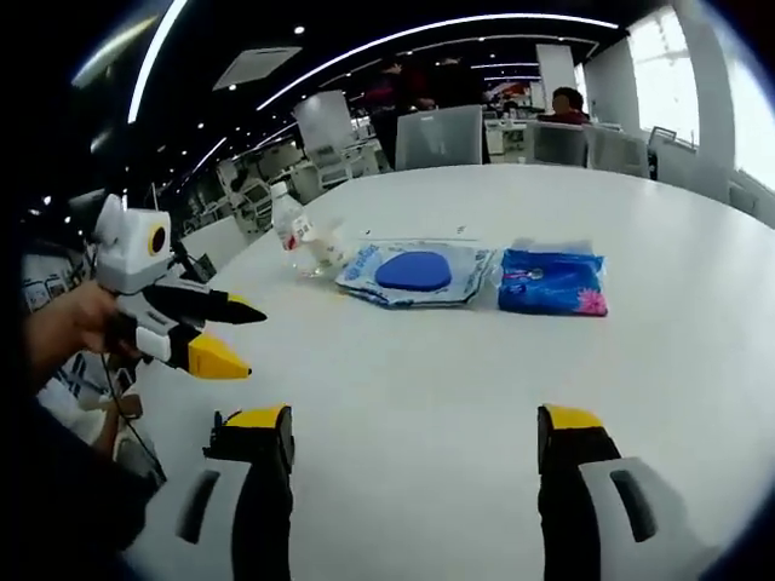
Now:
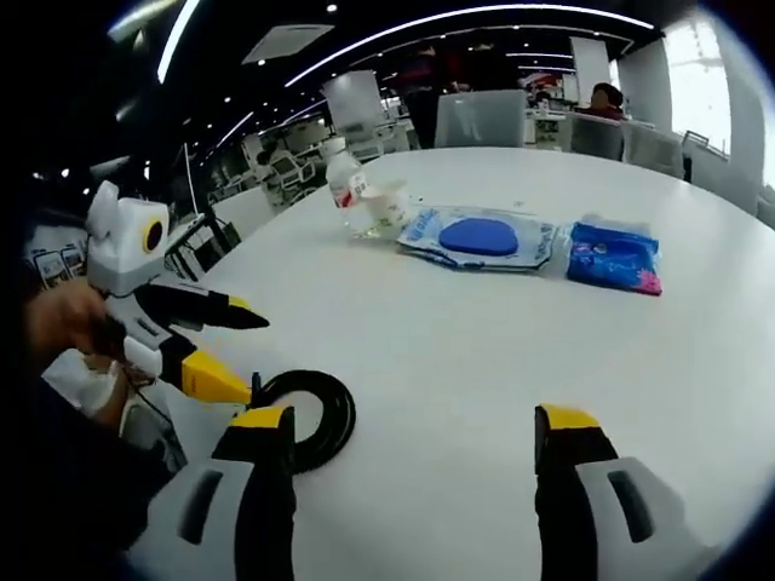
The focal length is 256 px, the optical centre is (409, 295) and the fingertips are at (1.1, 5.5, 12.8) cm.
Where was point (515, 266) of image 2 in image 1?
[443, 302]
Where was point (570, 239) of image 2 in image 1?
[500, 267]
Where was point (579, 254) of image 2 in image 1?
[510, 283]
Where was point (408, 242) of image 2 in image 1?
[345, 282]
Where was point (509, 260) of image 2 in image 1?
[438, 296]
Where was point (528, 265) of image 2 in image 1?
[456, 300]
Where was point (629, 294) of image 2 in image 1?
[568, 318]
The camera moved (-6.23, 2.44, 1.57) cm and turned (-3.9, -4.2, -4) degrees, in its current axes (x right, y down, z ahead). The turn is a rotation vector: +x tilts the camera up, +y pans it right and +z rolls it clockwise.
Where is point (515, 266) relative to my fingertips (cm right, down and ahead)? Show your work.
Same point in image 1: (443, 302)
Lens distortion: too large to triangulate
Estimated depth ≈ 28.9 cm
Right of the camera ≈ 12.7 cm
Down from the camera ≈ -3.4 cm
Offset = (right, down, depth) - fingertips = (12.7, -3.4, 28.9) - (1.1, 5.5, 12.8) = (11.6, -8.9, 16.1) cm
Between the fingers? no
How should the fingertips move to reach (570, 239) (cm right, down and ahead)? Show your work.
Same point in image 1: (500, 267)
Lens distortion: too large to triangulate
Estimated depth ≈ 25.9 cm
Right of the camera ≈ 19.4 cm
Down from the camera ≈ -6.8 cm
Offset = (right, down, depth) - fingertips = (19.4, -6.8, 25.9) - (1.1, 5.5, 12.8) = (18.3, -12.3, 13.1) cm
Between the fingers? no
